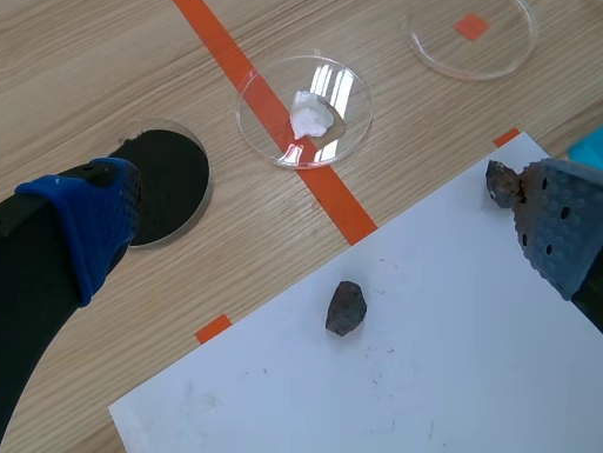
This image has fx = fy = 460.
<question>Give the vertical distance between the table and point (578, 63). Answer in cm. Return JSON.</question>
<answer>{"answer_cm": 0.0}</answer>
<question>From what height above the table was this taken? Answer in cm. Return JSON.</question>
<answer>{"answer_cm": 26.4}</answer>
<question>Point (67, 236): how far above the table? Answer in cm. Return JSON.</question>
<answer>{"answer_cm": 18.2}</answer>
